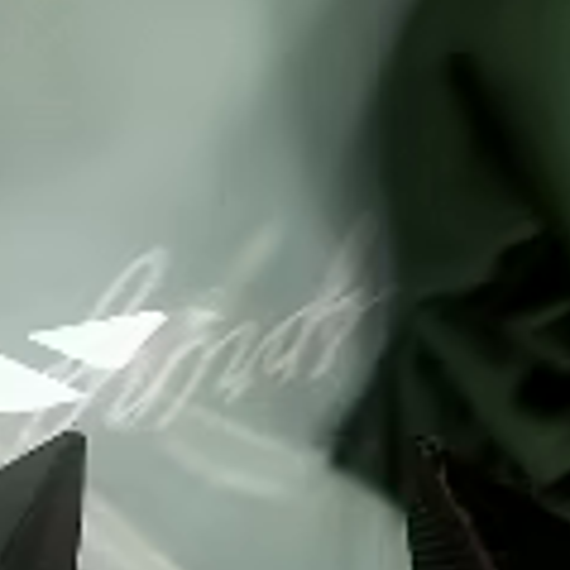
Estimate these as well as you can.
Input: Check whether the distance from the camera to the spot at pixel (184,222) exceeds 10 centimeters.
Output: yes
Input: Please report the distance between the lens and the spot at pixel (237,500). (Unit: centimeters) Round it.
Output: about 28 centimeters
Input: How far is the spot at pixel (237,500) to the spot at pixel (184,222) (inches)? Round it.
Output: about 3 inches
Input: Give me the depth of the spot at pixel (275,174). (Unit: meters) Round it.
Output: about 0.25 meters
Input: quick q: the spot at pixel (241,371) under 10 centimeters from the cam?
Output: no
